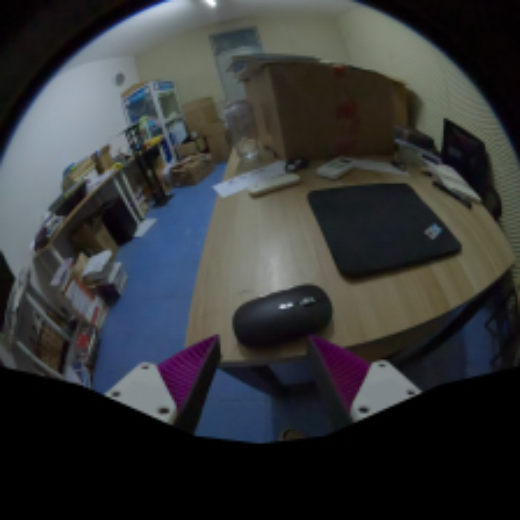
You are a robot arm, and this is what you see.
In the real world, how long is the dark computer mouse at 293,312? It's 101 millimeters long.
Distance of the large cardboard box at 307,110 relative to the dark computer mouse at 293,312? Roughly 495 millimeters.
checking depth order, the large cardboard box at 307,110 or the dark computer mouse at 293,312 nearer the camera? Should be the dark computer mouse.
